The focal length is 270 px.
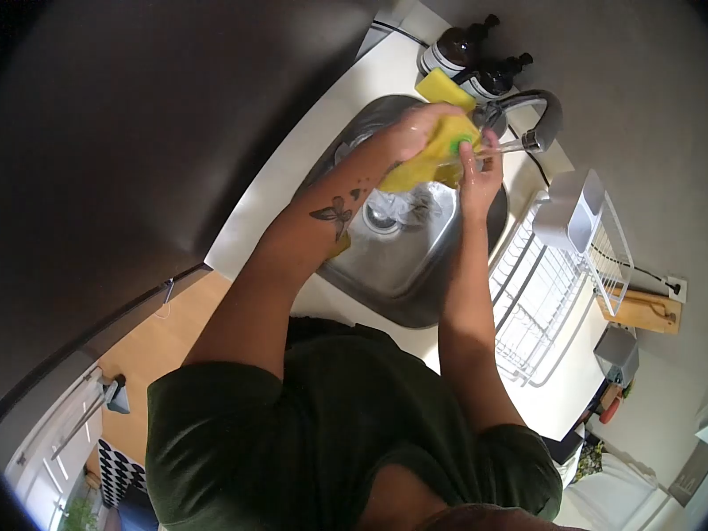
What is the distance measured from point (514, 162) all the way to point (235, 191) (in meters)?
0.557

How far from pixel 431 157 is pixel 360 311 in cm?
28.5

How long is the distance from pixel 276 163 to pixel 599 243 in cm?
88.5

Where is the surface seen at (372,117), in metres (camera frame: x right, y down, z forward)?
(0.035, -0.315, 0.516)

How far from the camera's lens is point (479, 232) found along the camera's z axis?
364mm

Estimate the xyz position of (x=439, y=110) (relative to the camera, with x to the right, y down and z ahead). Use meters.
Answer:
(0.106, -0.198, 0.293)

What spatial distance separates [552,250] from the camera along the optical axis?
1.763ft

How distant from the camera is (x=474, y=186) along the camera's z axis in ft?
1.119

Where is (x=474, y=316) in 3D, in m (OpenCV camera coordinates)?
(0.169, 0.071, 0.352)

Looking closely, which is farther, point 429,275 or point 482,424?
point 429,275

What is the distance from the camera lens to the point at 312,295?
0.452 metres

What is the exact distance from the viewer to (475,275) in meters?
0.364

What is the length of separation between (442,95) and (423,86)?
0.039 metres

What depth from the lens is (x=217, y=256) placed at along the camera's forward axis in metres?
0.416

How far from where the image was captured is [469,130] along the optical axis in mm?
309

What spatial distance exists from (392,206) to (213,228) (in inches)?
16.18

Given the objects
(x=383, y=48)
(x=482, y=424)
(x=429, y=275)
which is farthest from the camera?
(x=429, y=275)

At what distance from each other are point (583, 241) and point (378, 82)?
0.450 m

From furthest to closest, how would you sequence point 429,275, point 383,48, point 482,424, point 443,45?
point 429,275
point 383,48
point 443,45
point 482,424

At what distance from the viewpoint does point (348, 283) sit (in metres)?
0.633

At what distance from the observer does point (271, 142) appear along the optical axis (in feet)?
1.282

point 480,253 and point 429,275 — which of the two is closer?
point 480,253
